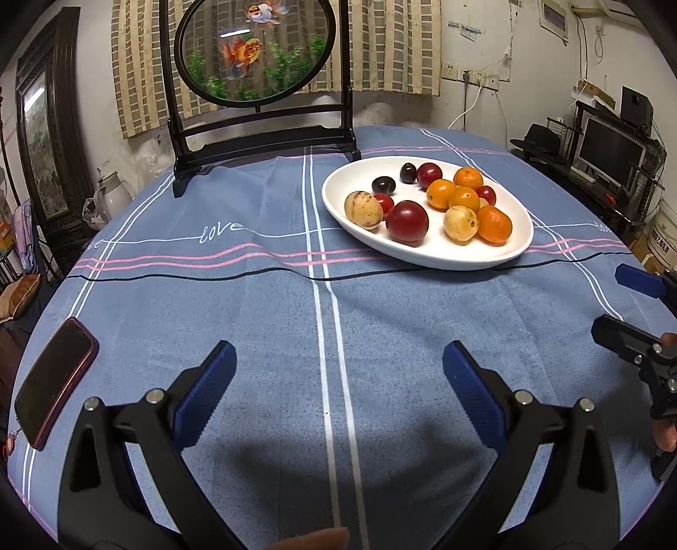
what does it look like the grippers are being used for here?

it looks like they're getting set to handle the fruit on the white plate, though nothing is being held yet.

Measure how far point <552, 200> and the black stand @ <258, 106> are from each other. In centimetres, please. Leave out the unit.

55.9

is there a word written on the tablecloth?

yes, the tablecloth has a word in cursive on it.

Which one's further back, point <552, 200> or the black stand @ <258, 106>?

black stand @ <258, 106>

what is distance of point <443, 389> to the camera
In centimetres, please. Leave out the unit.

14.7

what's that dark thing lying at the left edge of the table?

a smartphone

